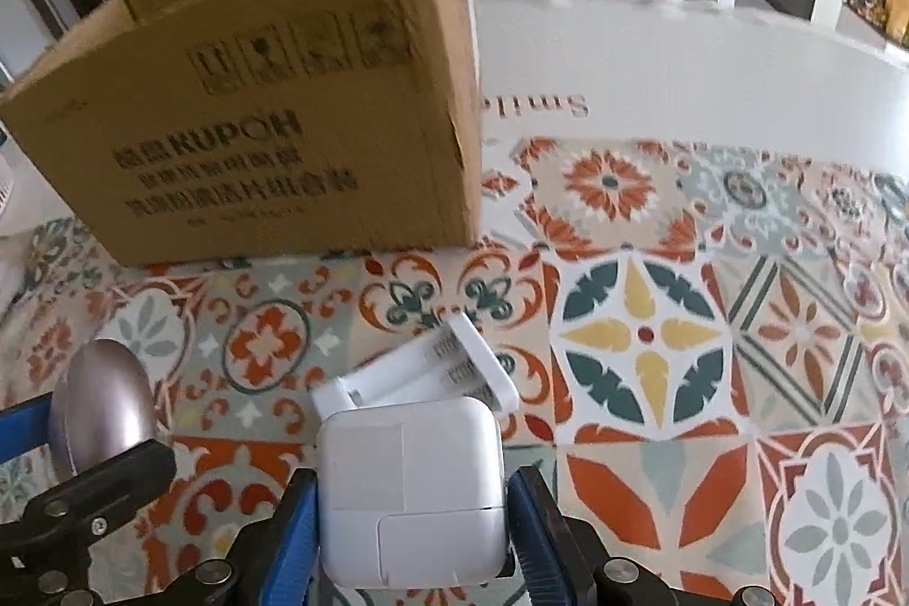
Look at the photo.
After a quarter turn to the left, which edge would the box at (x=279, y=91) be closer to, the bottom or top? bottom
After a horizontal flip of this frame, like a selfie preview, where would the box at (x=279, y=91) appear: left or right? right
